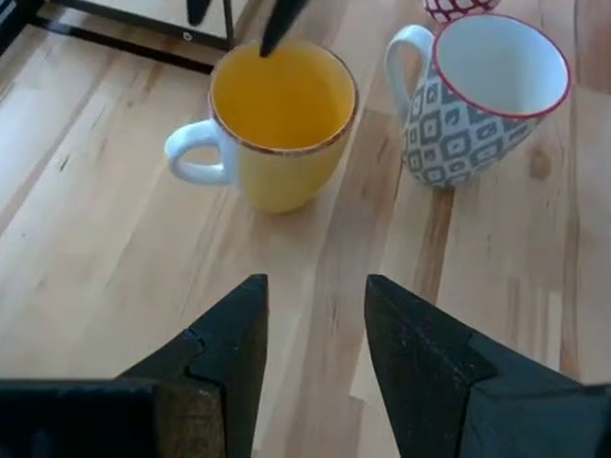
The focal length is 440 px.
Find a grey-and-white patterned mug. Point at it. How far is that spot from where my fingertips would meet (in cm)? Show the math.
Where the fingertips would meet: pixel (324, 295), depth ≈ 11.0 cm
Grey-and-white patterned mug: pixel (491, 85), depth ≈ 30.5 cm
Forward = object depth − fingertip depth = 30.5 − 11.0 = 19.5 cm
Right of the fingertips ≈ 13.6 cm
Down from the fingertips ≈ -11.3 cm
Distance = √(forward² + right² + down²) = √(19.5² + 13.6² + (-11.3)²) = 26.3 cm
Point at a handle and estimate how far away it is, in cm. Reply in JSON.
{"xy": [413, 35], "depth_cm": 28.3}
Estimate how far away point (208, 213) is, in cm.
32.7
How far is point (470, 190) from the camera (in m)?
0.35
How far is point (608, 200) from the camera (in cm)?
34.9
